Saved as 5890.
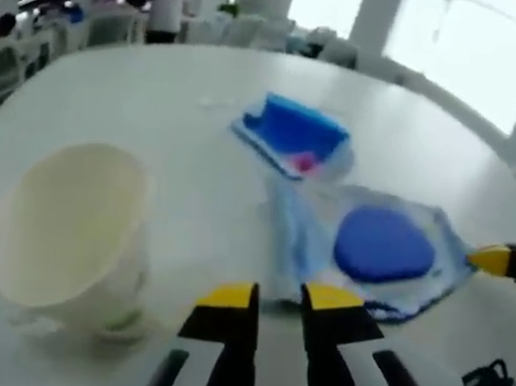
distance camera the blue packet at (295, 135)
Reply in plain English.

Somewhere near 10 inches.

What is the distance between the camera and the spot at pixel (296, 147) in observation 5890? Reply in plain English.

Estimated at 10 inches.

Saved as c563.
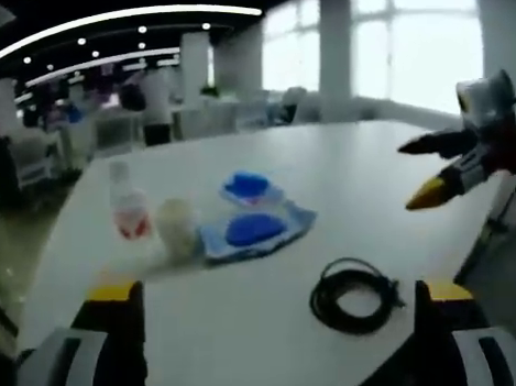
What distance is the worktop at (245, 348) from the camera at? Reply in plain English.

Roughly 9 inches.

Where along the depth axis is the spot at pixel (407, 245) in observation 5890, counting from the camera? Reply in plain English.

It's about 7 inches away.

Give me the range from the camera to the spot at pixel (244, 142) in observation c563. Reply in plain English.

About 41 inches.

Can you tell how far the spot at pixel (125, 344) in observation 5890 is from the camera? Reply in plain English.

Looks like 4 inches.

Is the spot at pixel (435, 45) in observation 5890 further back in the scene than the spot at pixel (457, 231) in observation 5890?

Yep

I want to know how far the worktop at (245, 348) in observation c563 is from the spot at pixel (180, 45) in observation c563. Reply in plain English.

Somewhere around 242 inches.

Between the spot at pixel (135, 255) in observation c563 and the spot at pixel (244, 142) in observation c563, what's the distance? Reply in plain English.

The distance is about 31 inches.

